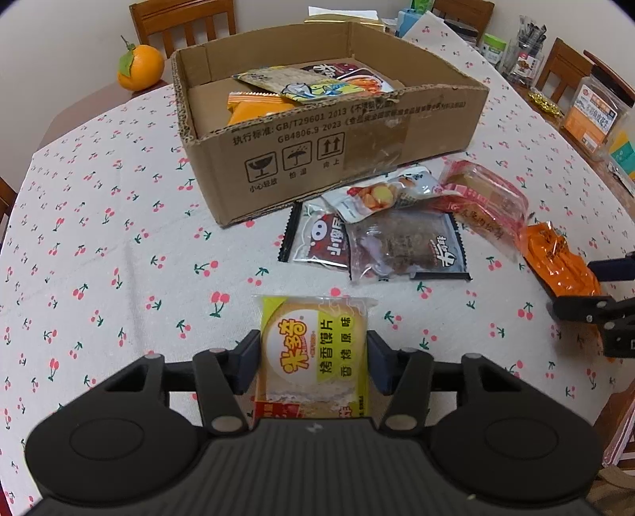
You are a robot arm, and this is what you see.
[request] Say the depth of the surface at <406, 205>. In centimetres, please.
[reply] 19.3
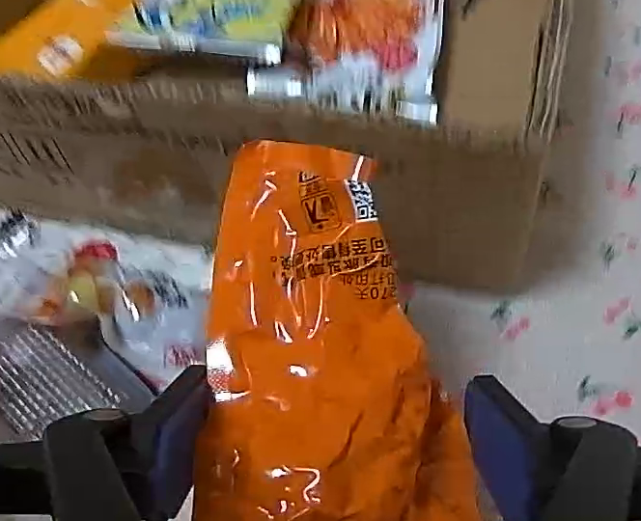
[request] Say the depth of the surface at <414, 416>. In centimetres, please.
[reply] 12.9
